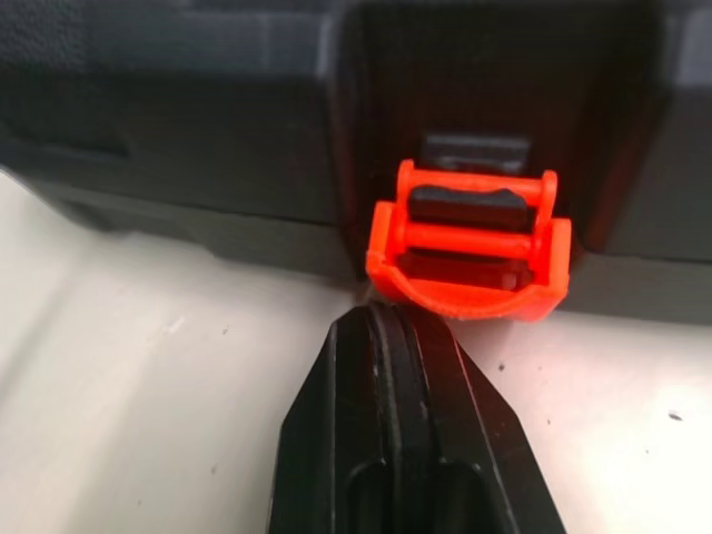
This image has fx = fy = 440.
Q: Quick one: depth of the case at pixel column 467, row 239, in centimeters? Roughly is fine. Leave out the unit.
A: 7
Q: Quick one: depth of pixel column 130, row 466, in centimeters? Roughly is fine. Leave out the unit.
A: 10
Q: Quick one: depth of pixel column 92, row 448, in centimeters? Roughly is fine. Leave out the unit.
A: 10
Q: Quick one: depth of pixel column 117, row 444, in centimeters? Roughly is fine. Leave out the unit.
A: 10
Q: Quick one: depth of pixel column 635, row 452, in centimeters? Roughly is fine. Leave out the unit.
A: 8
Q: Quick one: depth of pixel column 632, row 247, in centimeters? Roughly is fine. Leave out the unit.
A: 7
